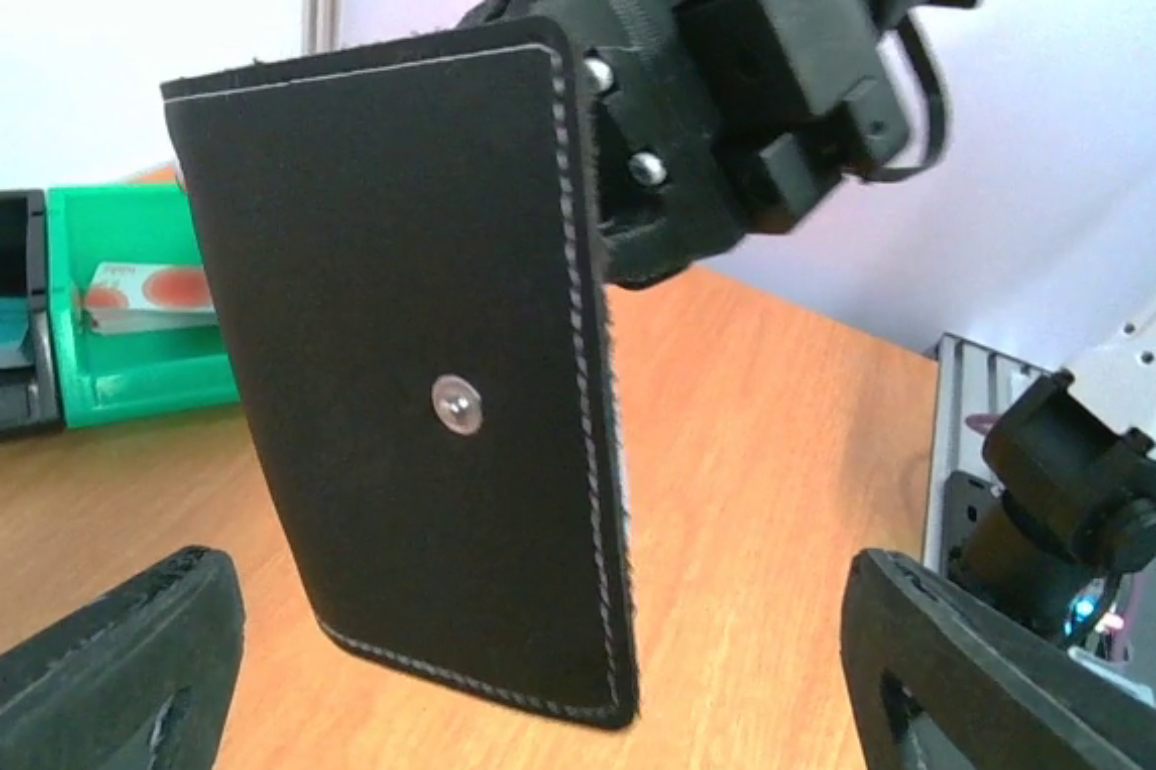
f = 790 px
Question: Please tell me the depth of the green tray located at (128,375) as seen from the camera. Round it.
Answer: about 45 cm

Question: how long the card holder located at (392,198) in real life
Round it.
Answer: about 10 cm

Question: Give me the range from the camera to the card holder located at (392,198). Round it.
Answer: about 11 cm

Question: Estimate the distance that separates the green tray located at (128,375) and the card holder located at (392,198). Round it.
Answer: about 40 cm

